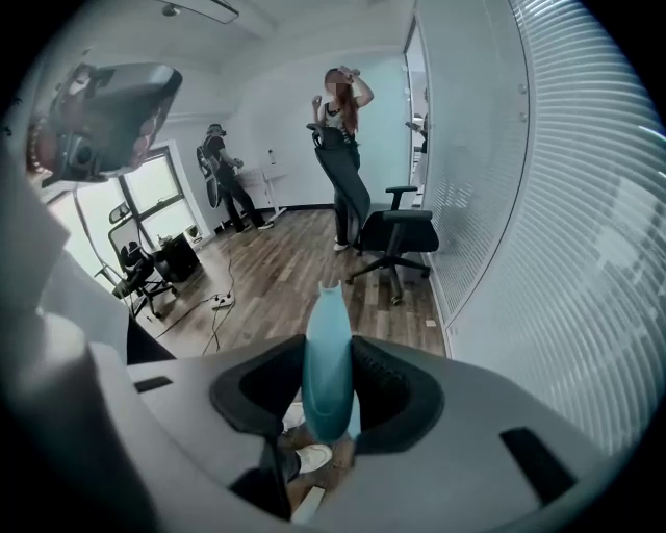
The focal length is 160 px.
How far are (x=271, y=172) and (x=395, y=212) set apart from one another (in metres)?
2.355

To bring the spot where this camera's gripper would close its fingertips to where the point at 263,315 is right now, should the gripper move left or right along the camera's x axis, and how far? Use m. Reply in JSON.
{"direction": "left", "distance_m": 0.515}

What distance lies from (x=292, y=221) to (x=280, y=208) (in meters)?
0.725

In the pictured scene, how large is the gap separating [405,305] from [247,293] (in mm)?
1336

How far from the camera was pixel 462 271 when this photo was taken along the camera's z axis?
2.373 ft

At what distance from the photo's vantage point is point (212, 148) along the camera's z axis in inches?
63.16

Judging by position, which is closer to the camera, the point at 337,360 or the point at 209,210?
the point at 337,360

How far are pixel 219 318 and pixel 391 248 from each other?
1.422 meters

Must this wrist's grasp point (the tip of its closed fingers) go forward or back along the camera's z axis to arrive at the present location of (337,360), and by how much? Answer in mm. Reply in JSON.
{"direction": "back", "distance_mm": 19}

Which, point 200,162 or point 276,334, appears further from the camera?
point 200,162

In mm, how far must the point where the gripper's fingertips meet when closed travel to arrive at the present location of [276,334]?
1046

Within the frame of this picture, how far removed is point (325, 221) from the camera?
2.419 meters

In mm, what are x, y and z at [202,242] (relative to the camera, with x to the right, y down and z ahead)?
(-2305, -361, 2309)

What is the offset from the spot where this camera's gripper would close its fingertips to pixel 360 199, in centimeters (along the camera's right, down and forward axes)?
(19.8, -46.9, 87.4)

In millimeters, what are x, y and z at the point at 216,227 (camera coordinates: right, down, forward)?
(-2246, -682, 2623)

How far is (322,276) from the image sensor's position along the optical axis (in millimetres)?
1408

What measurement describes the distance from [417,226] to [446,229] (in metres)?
0.231

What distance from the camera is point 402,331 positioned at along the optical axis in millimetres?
889

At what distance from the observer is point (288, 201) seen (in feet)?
9.472

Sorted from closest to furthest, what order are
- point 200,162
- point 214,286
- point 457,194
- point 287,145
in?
point 457,194 < point 214,286 < point 200,162 < point 287,145

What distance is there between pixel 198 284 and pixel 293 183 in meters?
2.234

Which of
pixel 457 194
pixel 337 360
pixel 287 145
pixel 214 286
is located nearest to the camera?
pixel 337 360

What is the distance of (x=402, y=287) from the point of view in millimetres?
1173

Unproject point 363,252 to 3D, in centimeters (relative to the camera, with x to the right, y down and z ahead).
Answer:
(33.8, -10.4, 162.3)

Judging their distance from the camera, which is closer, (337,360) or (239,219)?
(337,360)

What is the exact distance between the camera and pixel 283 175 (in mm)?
2564

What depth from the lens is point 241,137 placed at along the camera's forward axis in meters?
2.211
